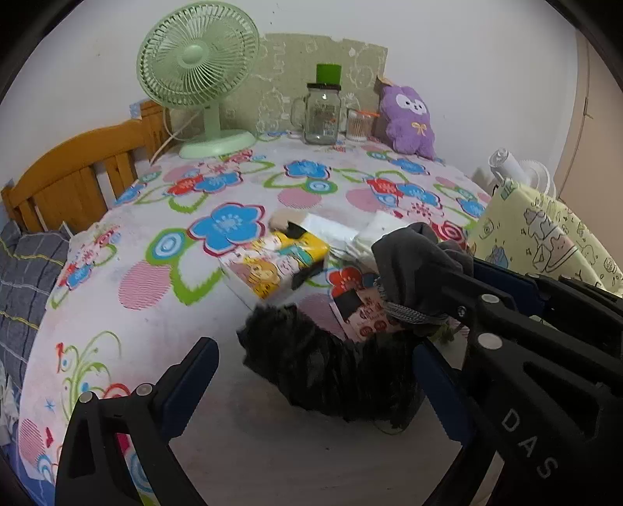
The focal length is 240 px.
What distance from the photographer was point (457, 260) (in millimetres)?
102

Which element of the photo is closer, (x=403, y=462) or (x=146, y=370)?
(x=403, y=462)

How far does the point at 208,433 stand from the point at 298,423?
2.04 inches

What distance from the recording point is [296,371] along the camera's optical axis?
0.101 meters

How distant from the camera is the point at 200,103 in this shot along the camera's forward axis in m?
0.307

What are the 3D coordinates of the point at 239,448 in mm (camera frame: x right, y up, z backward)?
(-40, -95, -99)

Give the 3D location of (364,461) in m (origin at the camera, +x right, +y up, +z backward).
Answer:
(0.027, -0.103, -0.098)

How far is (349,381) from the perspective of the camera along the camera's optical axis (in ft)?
0.342

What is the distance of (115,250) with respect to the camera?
19.7 cm

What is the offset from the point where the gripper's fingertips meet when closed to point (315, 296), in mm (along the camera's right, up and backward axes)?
(2, 16, -47)

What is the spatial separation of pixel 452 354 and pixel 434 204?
0.775 feet

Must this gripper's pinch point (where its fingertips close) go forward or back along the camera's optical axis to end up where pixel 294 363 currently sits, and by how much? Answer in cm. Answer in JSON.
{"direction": "back", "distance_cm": 2.9}

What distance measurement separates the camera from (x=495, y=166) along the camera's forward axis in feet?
1.796

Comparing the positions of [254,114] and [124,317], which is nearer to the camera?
[124,317]

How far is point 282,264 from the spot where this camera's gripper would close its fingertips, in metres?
0.056

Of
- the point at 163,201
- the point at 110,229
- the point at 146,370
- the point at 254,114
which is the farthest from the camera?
the point at 254,114

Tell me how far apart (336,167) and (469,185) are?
300mm

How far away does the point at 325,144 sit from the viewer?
464mm

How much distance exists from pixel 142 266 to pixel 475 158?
0.984 meters

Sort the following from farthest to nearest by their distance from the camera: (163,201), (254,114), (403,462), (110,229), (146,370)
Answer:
(254,114), (163,201), (110,229), (146,370), (403,462)

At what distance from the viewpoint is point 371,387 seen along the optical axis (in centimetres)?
10.3

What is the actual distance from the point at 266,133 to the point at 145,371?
1.917 ft

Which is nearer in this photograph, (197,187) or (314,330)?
(314,330)

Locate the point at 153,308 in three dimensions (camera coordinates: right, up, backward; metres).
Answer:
(-0.126, -0.028, -0.157)

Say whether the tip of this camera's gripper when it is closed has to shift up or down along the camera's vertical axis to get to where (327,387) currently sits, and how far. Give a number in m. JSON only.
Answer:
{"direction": "down", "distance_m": 0.019}

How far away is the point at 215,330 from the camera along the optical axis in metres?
0.151

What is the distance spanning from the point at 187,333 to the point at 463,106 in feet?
2.915
